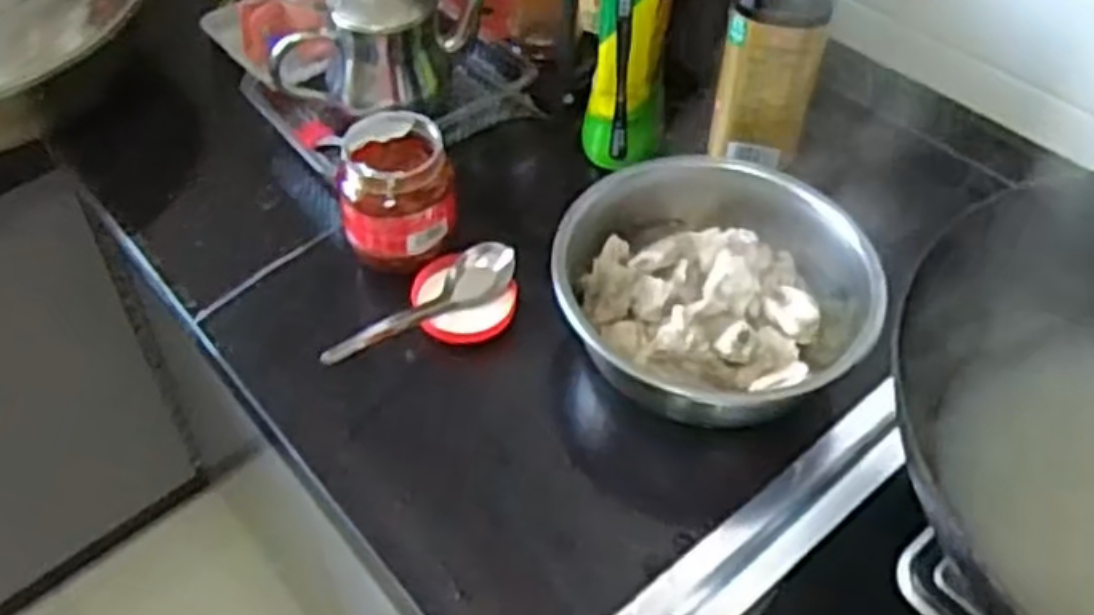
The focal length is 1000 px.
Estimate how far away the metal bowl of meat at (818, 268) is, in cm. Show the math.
Edges: (553, 290), (888, 292)
Real size across the line of sight ≈ 22.7 cm
Size in the image = sqrt((888 - 553)^2 + (292 - 290)^2) = 335 px
Depth = focal length * real size / size in the image = 1000 * 22.7 / 335 = 67.8 cm
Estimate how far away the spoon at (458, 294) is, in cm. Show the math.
Edges: (324, 366), (515, 254)
Real size across the line of sight ≈ 15.5 cm
Size in the image = sqrt((515 - 324)^2 + (366 - 254)^2) = 221 px
Depth = focal length * real size / size in the image = 1000 * 15.5 / 221 = 70.1 cm
